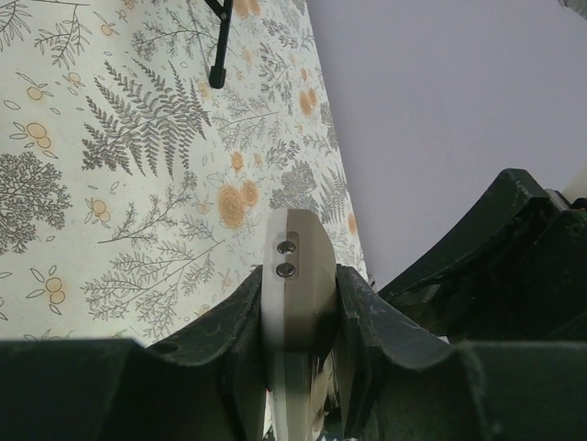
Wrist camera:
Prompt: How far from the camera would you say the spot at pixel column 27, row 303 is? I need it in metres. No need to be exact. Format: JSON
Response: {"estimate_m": 0.23}

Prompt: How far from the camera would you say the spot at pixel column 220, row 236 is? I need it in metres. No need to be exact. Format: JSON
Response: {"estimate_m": 0.39}

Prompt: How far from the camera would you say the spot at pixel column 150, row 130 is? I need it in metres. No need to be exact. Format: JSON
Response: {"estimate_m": 0.34}

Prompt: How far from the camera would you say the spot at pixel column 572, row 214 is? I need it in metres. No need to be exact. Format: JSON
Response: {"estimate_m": 0.14}

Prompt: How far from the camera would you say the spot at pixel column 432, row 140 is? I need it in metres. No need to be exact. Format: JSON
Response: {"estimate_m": 0.69}

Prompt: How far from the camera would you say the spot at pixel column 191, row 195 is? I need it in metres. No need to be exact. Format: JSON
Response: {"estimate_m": 0.37}

